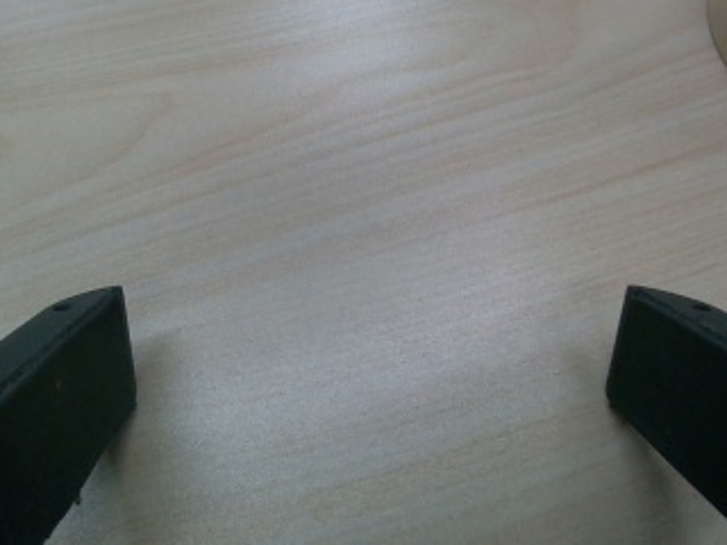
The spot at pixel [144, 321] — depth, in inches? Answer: 4.6
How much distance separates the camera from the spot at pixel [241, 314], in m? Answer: 0.119
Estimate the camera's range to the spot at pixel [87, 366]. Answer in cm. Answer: 7.2
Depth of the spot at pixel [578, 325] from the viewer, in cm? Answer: 12.7
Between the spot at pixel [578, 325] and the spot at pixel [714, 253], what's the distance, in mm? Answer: 46
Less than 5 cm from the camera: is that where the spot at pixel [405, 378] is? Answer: No
